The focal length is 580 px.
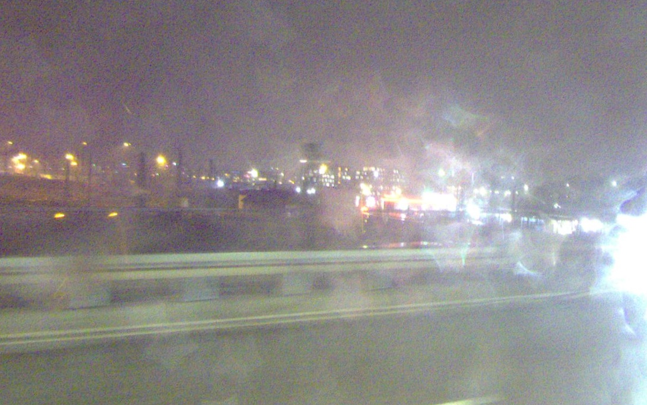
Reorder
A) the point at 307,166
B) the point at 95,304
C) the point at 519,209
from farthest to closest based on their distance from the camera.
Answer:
the point at 307,166 → the point at 519,209 → the point at 95,304

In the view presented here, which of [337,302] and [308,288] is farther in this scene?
[308,288]

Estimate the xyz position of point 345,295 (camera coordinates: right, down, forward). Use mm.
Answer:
(333, 1261, 8274)

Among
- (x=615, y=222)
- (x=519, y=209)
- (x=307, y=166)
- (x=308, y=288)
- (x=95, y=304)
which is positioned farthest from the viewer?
(x=307, y=166)

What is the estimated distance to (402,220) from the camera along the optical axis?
40.3ft

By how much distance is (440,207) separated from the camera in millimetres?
12581

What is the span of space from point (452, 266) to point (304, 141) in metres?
12.6

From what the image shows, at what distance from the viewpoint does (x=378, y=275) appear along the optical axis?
9.32 meters

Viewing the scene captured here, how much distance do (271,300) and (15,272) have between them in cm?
297

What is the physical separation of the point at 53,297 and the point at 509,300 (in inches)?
243

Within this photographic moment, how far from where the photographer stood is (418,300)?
8392 millimetres

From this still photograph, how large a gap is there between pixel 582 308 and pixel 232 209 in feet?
20.7

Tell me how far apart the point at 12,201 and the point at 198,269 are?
3.90 m

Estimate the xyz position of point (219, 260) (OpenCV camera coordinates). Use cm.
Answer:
(-134, 73, 799)

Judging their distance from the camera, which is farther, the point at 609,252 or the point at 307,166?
the point at 307,166

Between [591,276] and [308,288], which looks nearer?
[308,288]

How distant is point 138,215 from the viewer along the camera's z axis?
10475 mm

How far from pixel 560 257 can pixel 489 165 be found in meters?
26.4

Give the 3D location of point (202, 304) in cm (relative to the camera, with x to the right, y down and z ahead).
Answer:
(-153, 125, 779)

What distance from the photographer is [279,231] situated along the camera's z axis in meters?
11.3

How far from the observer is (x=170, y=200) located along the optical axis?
1079 cm

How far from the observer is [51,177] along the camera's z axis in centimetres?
2345

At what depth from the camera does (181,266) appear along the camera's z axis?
7.81 metres
